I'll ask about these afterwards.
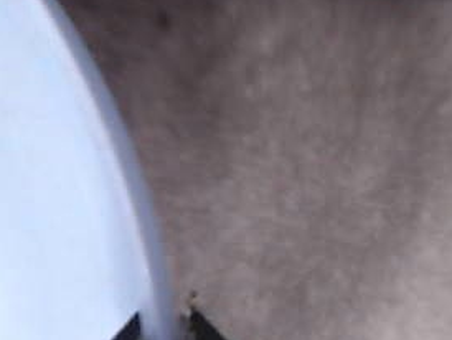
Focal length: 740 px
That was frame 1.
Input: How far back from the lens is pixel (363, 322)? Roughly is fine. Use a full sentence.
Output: The z-distance from the camera to pixel (363, 322) is 197 millimetres.
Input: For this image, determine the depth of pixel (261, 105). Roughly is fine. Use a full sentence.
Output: Pixel (261, 105) lies at roughly 202 millimetres from the camera.
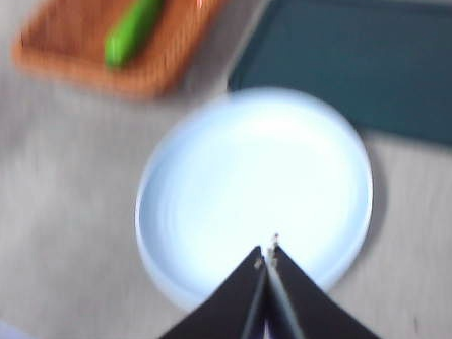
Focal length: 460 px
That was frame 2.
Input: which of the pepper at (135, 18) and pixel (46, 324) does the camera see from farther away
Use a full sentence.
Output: Checking the pepper at (135, 18) against pixel (46, 324), the farther from the camera turns out to be the pepper at (135, 18).
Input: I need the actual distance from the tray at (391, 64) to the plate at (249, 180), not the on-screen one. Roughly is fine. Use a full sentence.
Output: Measured in 3D, the distance from the tray at (391, 64) to the plate at (249, 180) is 172 millimetres.
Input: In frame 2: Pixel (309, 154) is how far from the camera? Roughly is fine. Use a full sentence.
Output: Looking through the camera, pixel (309, 154) is about 402 millimetres away.
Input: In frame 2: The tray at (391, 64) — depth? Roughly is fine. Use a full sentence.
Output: The estimated depth of the tray at (391, 64) from the camera is 415 millimetres.
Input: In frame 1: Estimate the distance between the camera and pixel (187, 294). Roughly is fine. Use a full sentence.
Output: The camera is separated from pixel (187, 294) by 210 millimetres.
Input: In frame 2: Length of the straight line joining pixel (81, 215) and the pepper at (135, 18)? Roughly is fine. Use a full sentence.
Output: The Euclidean distance from pixel (81, 215) to the pepper at (135, 18) measures 211 millimetres.
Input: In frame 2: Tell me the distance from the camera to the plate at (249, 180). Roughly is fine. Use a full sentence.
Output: The depth of the plate at (249, 180) is 409 millimetres.
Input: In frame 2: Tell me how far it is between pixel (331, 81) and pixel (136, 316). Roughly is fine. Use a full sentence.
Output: The segment joining pixel (331, 81) and pixel (136, 316) has a length of 270 millimetres.
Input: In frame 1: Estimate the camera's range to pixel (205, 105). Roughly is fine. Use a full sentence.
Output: Pixel (205, 105) is at a depth of 206 millimetres.
